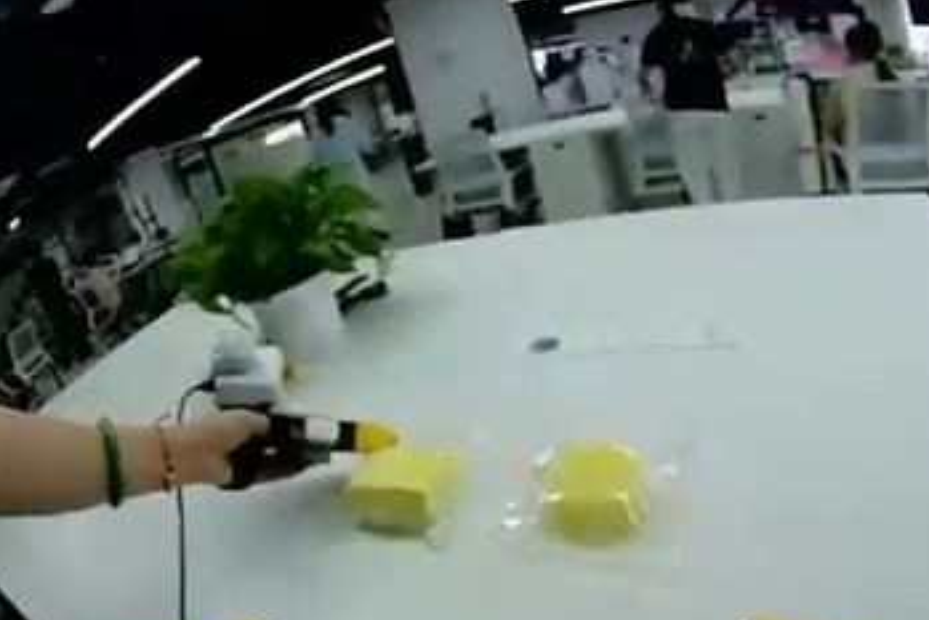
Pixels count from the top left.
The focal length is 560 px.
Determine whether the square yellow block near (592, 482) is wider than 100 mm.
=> no
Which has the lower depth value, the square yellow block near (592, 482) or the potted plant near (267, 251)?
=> square yellow block
